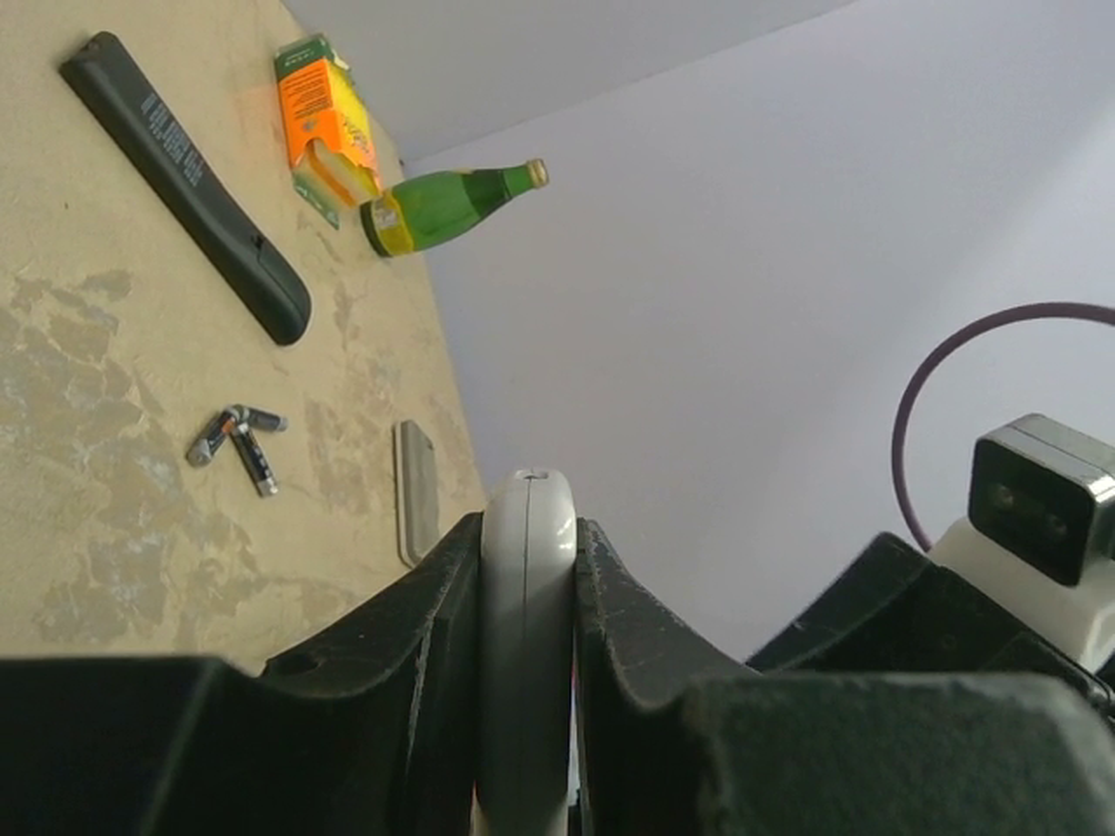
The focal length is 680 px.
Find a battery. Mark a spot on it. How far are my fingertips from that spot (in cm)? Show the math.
Where the fingertips would meet: pixel (531, 535), depth ≈ 14.8 cm
Battery: pixel (246, 443), depth ≈ 36.3 cm
Ahead = object depth − fingertip depth = 36.3 − 14.8 = 21.5 cm
Right of the fingertips ≈ -16.5 cm
Down from the fingertips ≈ -1.4 cm
Straight-line distance = √(ahead² + right² + down²) = √(21.5² + (-16.5)² + (-1.4)²) = 27.1 cm
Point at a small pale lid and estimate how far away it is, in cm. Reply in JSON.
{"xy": [535, 166], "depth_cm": 65.9}
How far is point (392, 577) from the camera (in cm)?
50.9
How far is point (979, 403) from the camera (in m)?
0.780
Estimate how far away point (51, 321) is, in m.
0.268
